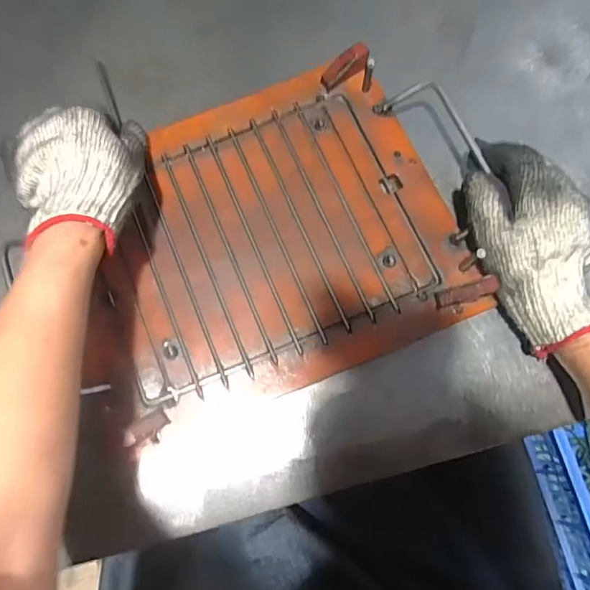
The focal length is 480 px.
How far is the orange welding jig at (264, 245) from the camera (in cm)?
38.3
